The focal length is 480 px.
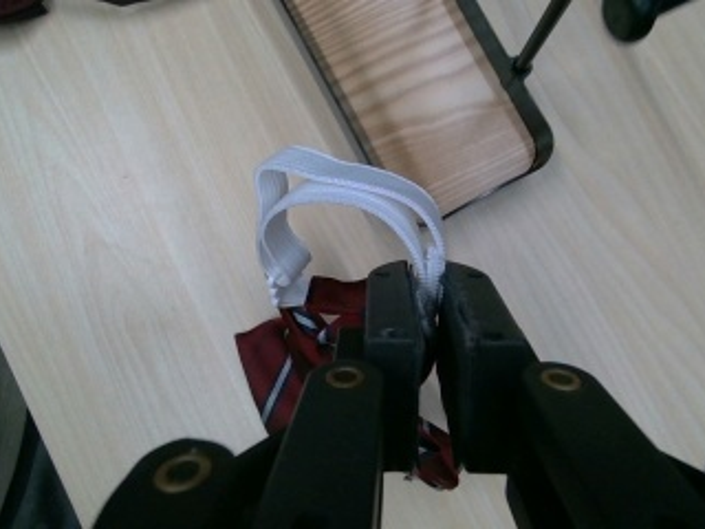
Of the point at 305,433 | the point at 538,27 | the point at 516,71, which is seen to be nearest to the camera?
the point at 305,433

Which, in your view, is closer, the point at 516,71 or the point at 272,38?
the point at 516,71

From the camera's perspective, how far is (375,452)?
57 millimetres

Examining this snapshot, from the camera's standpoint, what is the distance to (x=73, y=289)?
0.280 m

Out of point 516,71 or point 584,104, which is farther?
point 584,104

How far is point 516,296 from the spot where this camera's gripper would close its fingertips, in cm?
18.9

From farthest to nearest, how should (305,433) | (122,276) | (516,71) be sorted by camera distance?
(122,276), (516,71), (305,433)

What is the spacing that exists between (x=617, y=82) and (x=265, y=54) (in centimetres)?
21.9

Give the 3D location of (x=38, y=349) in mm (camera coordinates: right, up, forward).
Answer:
(-177, -48, 277)

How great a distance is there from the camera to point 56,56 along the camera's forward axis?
290 millimetres

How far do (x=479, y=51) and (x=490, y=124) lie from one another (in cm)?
4.4

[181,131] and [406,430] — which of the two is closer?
[406,430]

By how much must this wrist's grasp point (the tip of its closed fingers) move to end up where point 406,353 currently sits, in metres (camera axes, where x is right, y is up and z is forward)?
(-0.006, -0.008, -0.035)

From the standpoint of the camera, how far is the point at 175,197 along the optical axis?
0.932 feet

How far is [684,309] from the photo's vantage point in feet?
0.920

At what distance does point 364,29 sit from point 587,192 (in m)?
0.166

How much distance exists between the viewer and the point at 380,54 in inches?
11.05

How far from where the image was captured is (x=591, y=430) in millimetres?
58

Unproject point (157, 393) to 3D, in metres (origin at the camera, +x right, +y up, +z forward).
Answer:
(-0.110, -0.073, 0.276)

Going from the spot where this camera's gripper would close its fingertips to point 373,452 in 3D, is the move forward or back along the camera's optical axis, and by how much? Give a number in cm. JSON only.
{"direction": "back", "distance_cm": 5.5}

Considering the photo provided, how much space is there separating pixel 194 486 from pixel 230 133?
0.260 meters

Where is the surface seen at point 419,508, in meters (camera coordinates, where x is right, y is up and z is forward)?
(0.039, -0.140, 0.272)

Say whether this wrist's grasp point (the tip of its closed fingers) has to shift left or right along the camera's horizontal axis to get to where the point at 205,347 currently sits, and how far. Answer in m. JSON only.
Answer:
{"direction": "left", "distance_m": 0.098}

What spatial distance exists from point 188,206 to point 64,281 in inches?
3.20

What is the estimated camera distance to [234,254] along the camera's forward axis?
0.282 meters

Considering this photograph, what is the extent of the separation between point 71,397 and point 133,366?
0.038 m

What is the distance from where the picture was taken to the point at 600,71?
0.291 meters
